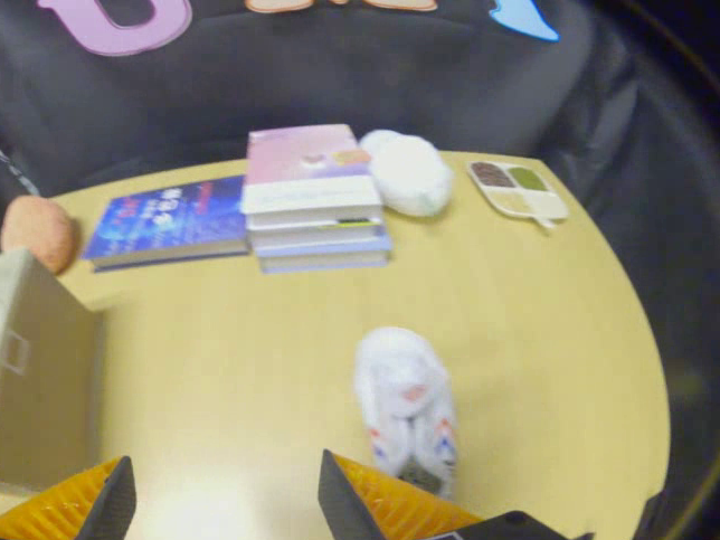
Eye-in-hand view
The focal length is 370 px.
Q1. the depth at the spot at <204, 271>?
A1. 17.6 inches

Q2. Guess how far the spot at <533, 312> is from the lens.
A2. 17.3 inches

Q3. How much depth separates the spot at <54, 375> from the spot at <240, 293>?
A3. 6.9 inches

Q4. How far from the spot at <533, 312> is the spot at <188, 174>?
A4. 25.2 inches

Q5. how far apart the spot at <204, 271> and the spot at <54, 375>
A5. 9.6 inches

